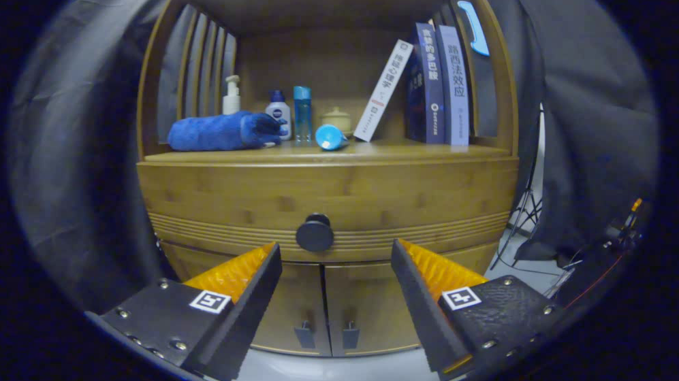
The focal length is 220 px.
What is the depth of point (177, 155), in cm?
26.0
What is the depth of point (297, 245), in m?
0.241
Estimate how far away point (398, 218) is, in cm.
23.7
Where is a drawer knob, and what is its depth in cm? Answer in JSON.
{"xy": [315, 233], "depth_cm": 21.1}
